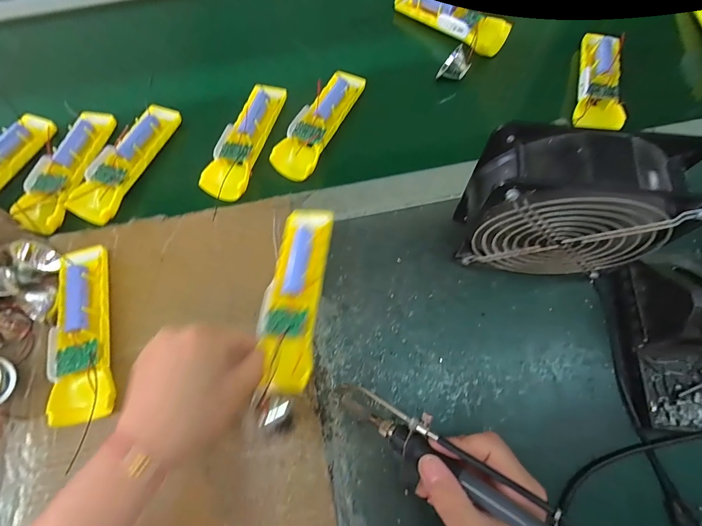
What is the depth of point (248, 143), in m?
0.413
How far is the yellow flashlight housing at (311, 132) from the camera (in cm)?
43.1
